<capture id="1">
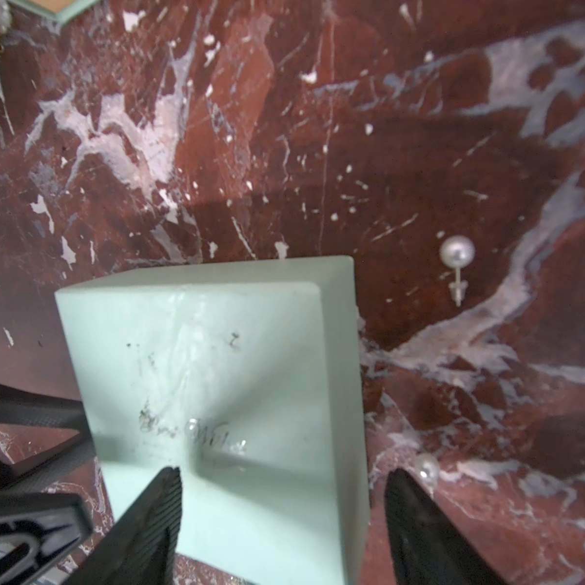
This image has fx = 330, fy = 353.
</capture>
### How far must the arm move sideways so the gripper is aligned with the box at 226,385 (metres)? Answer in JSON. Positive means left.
{"left_m": 0.015}

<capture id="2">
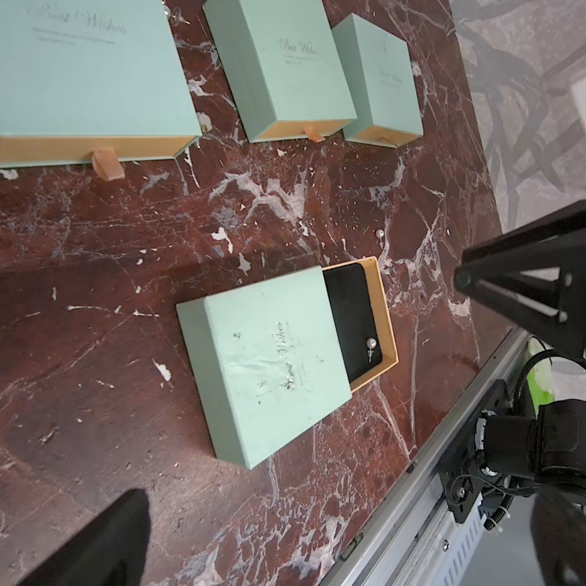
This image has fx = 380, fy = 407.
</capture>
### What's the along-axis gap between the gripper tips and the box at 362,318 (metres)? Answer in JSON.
{"estimate_m": 0.218}

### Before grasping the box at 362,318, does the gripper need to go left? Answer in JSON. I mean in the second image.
{"estimate": false}

